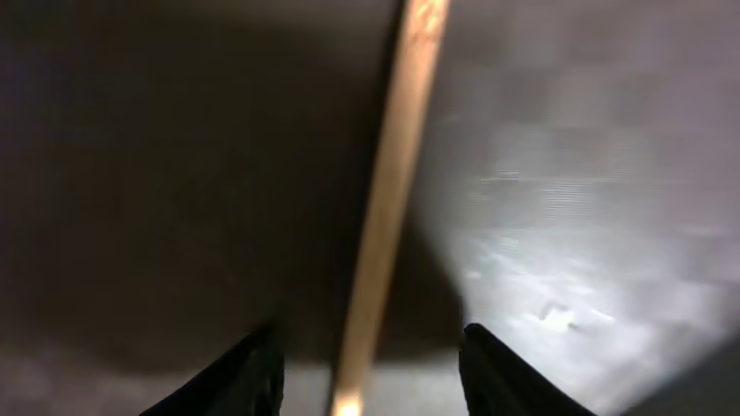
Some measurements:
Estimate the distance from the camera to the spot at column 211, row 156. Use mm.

83 millimeters.

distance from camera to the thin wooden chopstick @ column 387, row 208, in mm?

About 87 millimeters.

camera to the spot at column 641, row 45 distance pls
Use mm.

80 millimeters or so.

